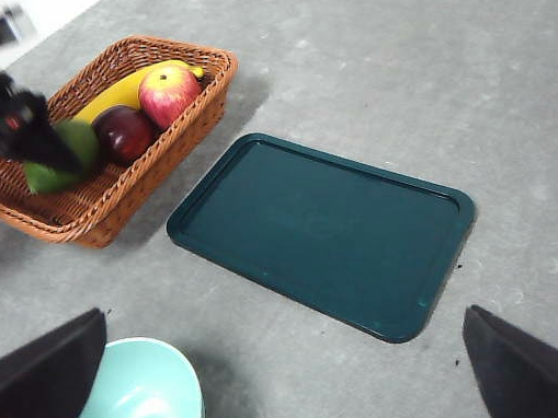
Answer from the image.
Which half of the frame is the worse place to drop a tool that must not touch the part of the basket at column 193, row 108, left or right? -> Left.
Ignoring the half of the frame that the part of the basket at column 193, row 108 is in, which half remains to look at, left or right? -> Right.
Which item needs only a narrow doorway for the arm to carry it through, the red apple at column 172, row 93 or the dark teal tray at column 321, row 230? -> The red apple.
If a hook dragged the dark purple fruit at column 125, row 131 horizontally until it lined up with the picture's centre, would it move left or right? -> Right.
